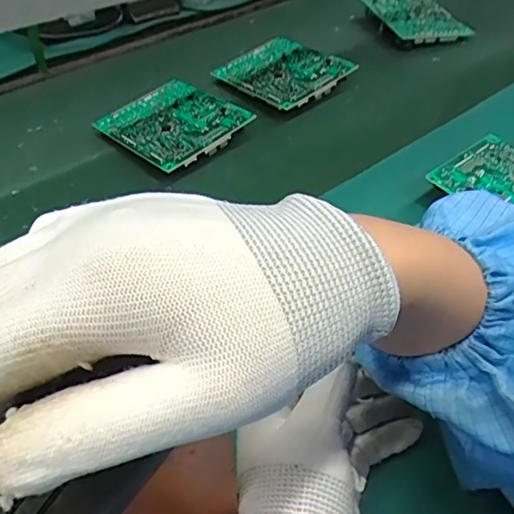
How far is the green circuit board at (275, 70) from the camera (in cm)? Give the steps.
Edge pixels: (211, 74), (358, 66)
True size ≈ 18.2 cm
Size in the image = √((358 - 211)² + (74 - 66)²) = 147 px
Focal length ≈ 530 px
Depth = focal length × true size / size in the image = 530 × 18.2 / 147 = 65.6 cm
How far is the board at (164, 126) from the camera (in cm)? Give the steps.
Edge pixels: (93, 127), (256, 115)
True size ≈ 17.8 cm
Size in the image = √((256 - 93)² + (127 - 115)²) = 163 px
Depth = focal length × true size / size in the image = 530 × 17.8 / 163 = 57.9 cm
